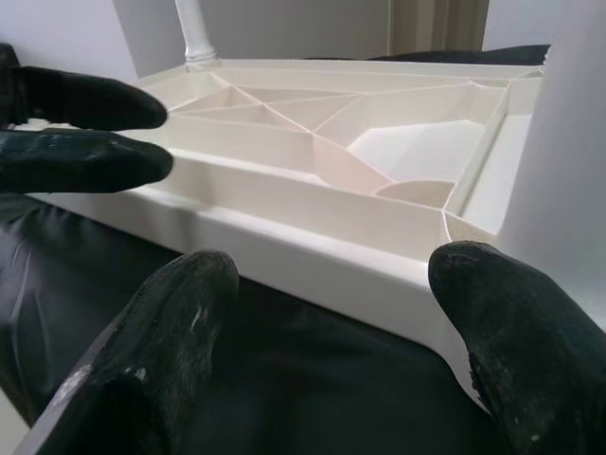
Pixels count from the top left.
The camera is separated from point column 273, row 283 by 17.7 centimetres.
The camera depth at point column 308, row 117 is 30.3 centimetres.
How much farther point column 204, row 174 is than point column 578, row 149 from the camera: 11.5 centimetres.
The z-distance from the camera to point column 524, row 227 is 10.1 centimetres.
A straight line from point column 308, row 117 to point column 273, row 283 would be 16.9 centimetres long.
Looking through the camera, point column 176, row 436 is about 6.3 centimetres away.
Seen from the camera, point column 527, row 345 lies at a depth of 6.4 centimetres.
